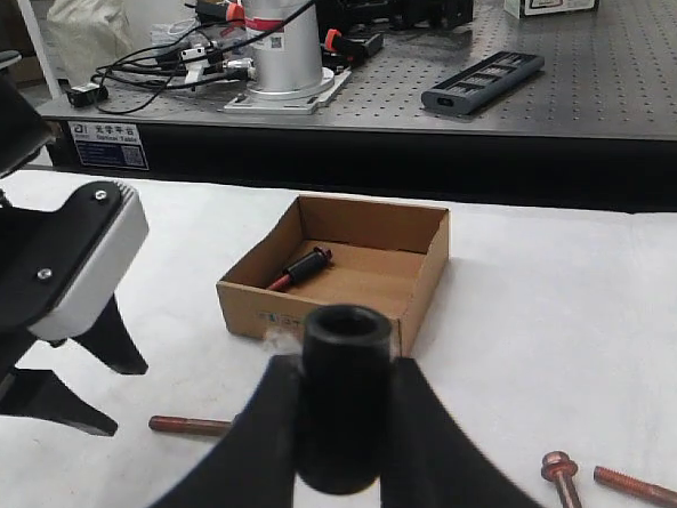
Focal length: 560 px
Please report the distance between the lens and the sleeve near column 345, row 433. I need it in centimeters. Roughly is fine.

That's 10 cm.

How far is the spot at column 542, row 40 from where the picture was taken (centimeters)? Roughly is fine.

I'd estimate 86 cm.

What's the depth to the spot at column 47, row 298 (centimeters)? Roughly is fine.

Roughly 20 cm.

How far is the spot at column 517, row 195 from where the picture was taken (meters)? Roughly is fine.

Roughly 0.62 m from the viewpoint.

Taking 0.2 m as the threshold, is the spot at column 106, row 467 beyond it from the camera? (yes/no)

yes

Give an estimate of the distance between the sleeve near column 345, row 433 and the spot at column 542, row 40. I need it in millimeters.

Close to 900 mm.

